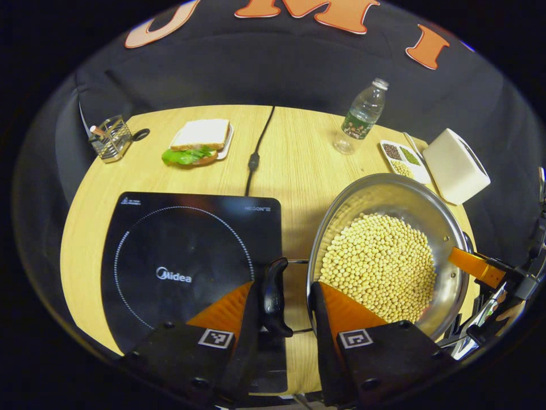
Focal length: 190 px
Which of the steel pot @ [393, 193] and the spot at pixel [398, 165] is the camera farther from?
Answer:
The spot at pixel [398, 165] is the farther one.
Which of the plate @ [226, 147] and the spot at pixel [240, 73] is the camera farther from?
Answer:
The spot at pixel [240, 73] is the farther one.
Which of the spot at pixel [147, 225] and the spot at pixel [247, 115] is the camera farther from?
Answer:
The spot at pixel [247, 115] is the farther one.
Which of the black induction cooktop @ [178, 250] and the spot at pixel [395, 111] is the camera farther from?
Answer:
The spot at pixel [395, 111] is the farther one.
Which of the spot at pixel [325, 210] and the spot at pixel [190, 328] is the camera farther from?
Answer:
The spot at pixel [325, 210] is the farther one.
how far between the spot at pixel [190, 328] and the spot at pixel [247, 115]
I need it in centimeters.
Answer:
About 51.5 centimetres, straight-line.
